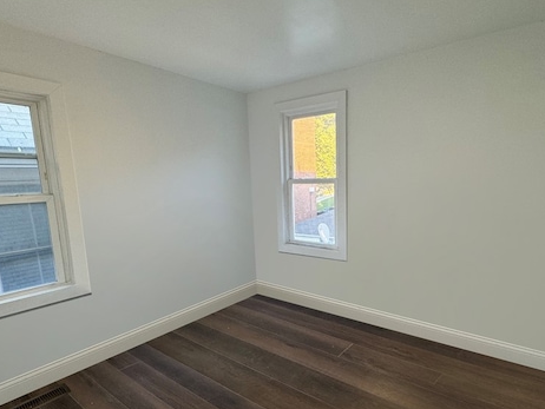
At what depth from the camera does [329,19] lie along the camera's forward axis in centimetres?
198

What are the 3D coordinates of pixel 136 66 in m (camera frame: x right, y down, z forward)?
(-1.07, -1.10, 2.78)

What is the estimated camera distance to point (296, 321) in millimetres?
3099

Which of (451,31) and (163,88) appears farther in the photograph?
(163,88)

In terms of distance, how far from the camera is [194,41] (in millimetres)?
2353

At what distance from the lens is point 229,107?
3.50 m

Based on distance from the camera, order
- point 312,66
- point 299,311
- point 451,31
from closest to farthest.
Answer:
point 451,31
point 312,66
point 299,311

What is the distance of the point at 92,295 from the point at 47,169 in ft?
3.21

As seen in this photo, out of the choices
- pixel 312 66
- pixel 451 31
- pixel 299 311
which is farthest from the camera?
pixel 299 311

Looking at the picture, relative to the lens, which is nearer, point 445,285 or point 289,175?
point 445,285

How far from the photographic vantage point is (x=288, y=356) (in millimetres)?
2485

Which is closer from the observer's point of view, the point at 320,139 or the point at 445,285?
the point at 445,285

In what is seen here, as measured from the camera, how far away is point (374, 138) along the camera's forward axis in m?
2.73

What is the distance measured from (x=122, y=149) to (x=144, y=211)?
1.75 feet

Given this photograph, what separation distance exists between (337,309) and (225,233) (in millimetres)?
1445

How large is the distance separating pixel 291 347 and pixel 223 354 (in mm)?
568

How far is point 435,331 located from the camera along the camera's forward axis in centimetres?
249

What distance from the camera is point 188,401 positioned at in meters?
2.07

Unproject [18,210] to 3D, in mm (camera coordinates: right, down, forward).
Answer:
(-1698, 54, 2352)

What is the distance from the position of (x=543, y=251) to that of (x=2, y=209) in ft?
11.9

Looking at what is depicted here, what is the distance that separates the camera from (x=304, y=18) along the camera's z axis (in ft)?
6.49

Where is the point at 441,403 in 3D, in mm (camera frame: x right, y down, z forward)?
(1071, 1258, 1811)

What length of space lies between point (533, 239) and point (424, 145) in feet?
3.38
